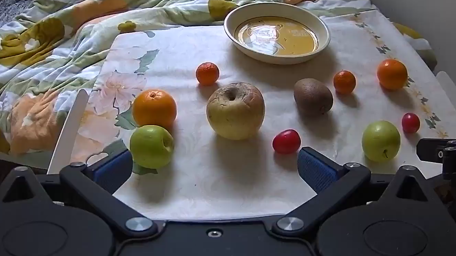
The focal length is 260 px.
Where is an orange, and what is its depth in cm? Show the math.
Location: (154, 107)
Edges: (132, 106), (176, 110)
Span in the image = sqrt((176 - 132)**2 + (110 - 106)**2) = 44 px
Actual span ~ 5.7 cm
Distance = focal length * actual span / span in the image = 260 * 5.7 / 44 = 33.7 cm
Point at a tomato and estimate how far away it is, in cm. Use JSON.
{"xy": [286, 142], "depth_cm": 29.1}
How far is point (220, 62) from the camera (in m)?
0.434
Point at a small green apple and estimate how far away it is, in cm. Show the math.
Location: (152, 144)
Edges: (129, 143), (172, 150)
Span in the image = sqrt((172 - 129)**2 + (150 - 143)**2) = 44 px
Actual span ~ 5.0 cm
Distance = focal length * actual span / span in the image = 260 * 5.0 / 44 = 29.5 cm
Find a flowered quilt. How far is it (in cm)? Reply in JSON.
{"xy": [7, 99], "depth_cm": 64.6}
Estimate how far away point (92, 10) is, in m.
0.897
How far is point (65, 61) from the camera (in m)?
0.790
